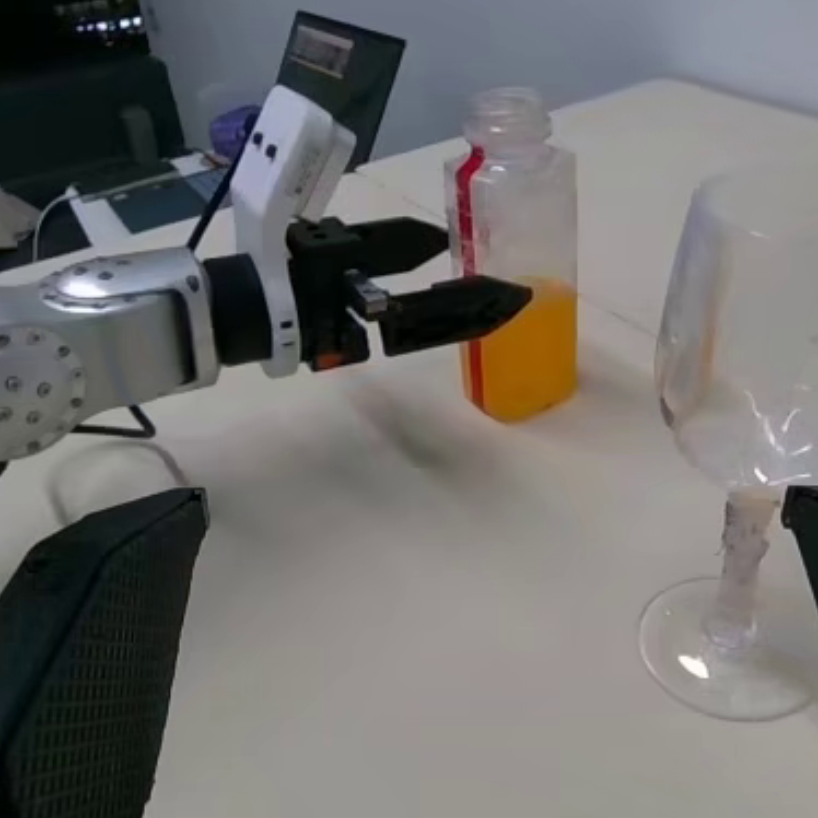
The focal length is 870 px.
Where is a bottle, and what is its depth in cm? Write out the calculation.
Location: (519, 261)
Opposite edges: (510, 90), (510, 421)
Size in the image = 421 - 90 = 331 px
Actual size ≈ 15.5 cm
Depth = focal length * actual size / size in the image = 870 * 15.5 / 331 = 40.7 cm
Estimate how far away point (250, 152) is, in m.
0.35
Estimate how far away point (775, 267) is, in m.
0.21
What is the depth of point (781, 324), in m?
0.21
